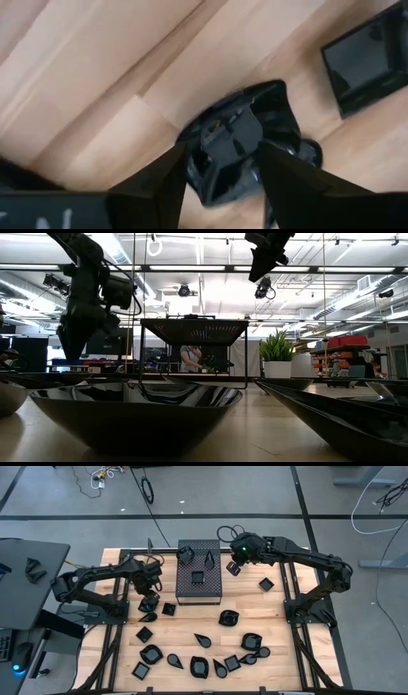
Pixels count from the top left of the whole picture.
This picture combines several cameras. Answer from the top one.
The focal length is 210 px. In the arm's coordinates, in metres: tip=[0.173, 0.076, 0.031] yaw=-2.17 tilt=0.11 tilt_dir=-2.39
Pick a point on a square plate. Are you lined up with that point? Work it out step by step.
Square plate: pixel (367, 58)
Where the gripper would land: (215, 128)
Offset right in the image ≈ 0.107 m
Offset up in the image ≈ 0.043 m
Image right, in the arm's axes = (cos(yaw), sin(yaw)) = (cos(-2.17), sin(-2.17)) = (-0.564, -0.826)
Image up, in the arm's axes = (-sin(yaw), cos(yaw)) = (0.826, -0.564)
Move = offset right × image right + offset up × image up = 0.107 × (-0.564, -0.826) + 0.043 × (0.826, -0.564) = (-0.025, -0.113) m
Target = tip + move = (0.173, 0.076) + (-0.025, -0.113) = (0.148, -0.037) m
Length of the move = √((-0.025)² + (-0.113)²) = 0.116 m
Lined up (within 0.02 m)? 0.116 ≥ 0.02, so no
